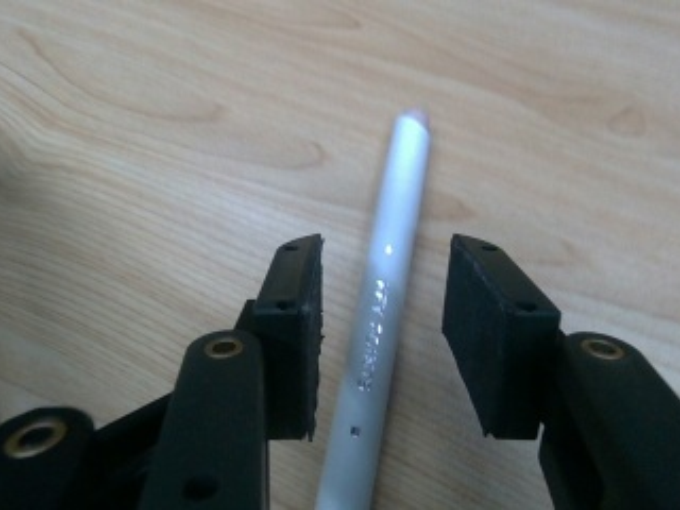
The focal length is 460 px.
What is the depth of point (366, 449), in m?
0.106
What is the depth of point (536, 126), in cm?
15.8
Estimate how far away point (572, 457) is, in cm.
6.3
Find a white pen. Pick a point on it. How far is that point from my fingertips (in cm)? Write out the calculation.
Where the fingertips would meet: pixel (375, 281), depth ≈ 11.2 cm
White pen: pixel (358, 430), depth ≈ 10.7 cm
Forward = object depth - fingertip depth = 10.7 - 11.2 = -0.5 cm
Right of the fingertips ≈ -0.4 cm
Down from the fingertips ≈ 3.4 cm
Distance = √(forward² + right² + down²) = √((-0.5)² + (-0.4)² + 3.4²) = 3.5 cm
